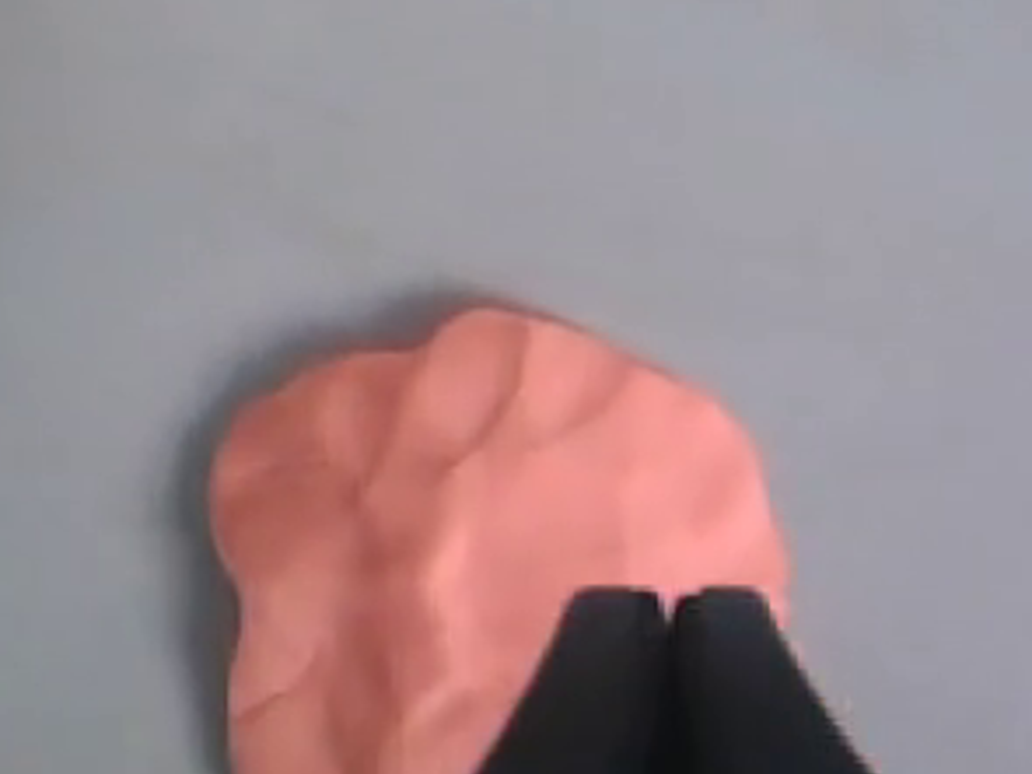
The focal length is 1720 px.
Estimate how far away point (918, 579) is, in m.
0.201
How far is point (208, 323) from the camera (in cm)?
19.3
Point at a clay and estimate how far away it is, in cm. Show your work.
Pixel: (421, 499)
Edges: (233, 710), (686, 386)
Size in the image = sqrt((686 - 233)^2 + (710 - 386)^2) = 557 px
True size: about 6.0 cm
Depth = focal length * true size / size in the image = 1720 * 6.0 / 557 = 18.5 cm
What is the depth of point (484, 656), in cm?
18.6
